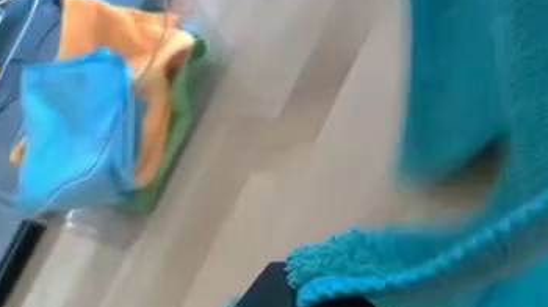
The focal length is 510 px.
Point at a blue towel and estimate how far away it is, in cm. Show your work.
Location: (80, 113)
Endpoints: (25, 130), (136, 135)
Apparent size = √((136 − 25)² + (135 − 130)²) = 111 px
Real size ≈ 10.6 cm
Depth = focal length × real size ÷ apparent size = 510 × 10.6 ÷ 111 = 48.7 cm
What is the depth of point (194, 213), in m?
0.446
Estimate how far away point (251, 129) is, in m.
0.448
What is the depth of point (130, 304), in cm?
44.7
